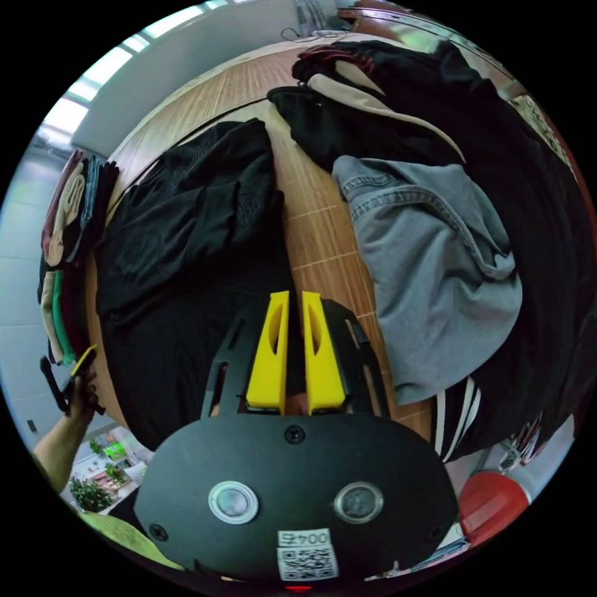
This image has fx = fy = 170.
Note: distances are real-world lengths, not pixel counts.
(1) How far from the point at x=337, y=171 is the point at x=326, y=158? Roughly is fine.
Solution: 29 mm
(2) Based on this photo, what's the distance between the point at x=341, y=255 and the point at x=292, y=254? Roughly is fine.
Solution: 45 mm
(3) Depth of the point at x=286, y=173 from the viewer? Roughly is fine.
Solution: 162 mm
